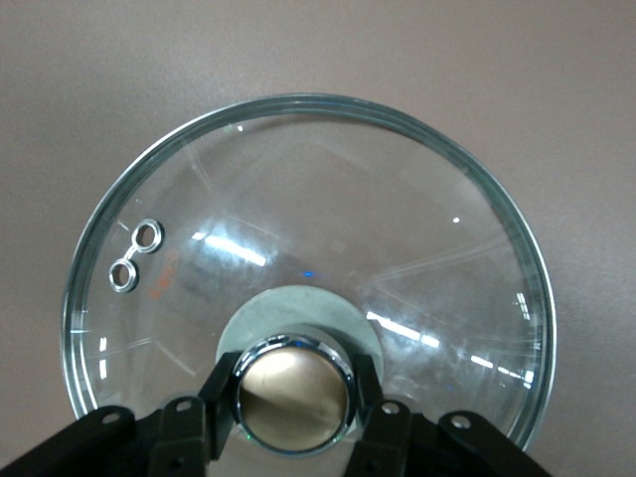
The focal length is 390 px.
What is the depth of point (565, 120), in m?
0.185
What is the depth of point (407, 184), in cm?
18.5
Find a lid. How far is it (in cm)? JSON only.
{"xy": [330, 196], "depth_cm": 18.9}
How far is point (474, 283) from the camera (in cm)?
18.6
